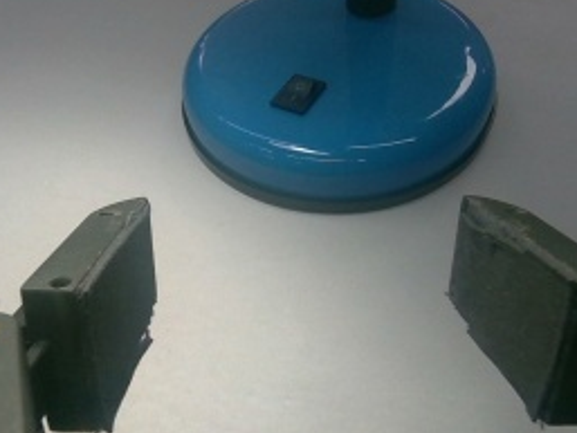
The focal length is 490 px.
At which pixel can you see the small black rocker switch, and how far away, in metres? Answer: (297,90), 0.202 m
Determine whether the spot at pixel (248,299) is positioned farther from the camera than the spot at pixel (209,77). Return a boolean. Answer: false
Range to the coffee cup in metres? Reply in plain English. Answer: The camera can't see the coffee cup from here.
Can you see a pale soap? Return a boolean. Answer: false
